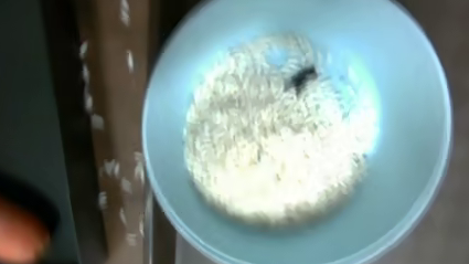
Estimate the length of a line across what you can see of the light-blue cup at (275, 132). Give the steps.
Physical size ≈ 12.1 cm
Edge pixels: (142, 132), (450, 132)
Size in the image = 450 − 142 = 308 px
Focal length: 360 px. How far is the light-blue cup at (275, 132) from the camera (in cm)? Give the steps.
Depth = focal length × physical size / size in the image = 360 × 12.1 / 308 = 14.1 cm
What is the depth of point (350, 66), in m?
0.170
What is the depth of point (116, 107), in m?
0.188
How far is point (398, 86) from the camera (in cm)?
15.7
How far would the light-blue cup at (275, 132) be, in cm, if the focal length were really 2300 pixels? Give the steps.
Depth = focal length × physical size / size in the image = 2300 × 12.1 / 308 = 90.4 cm
